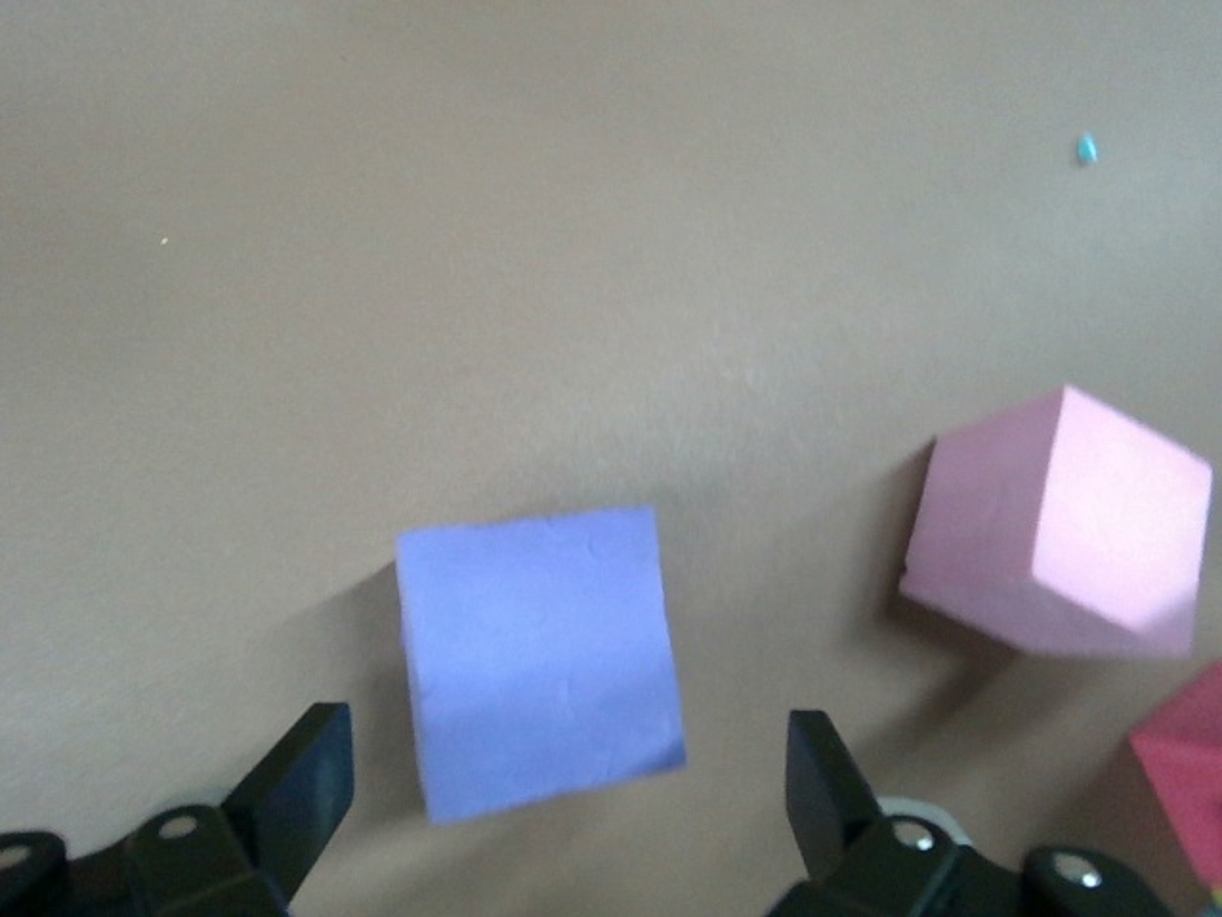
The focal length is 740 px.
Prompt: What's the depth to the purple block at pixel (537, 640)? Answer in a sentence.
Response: I'd say 16.4 centimeters.

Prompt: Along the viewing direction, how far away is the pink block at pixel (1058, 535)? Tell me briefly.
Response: Roughly 21.1 centimeters from the viewpoint.

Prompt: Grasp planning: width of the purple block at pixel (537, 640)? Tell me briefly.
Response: Roughly 5.8 centimeters.

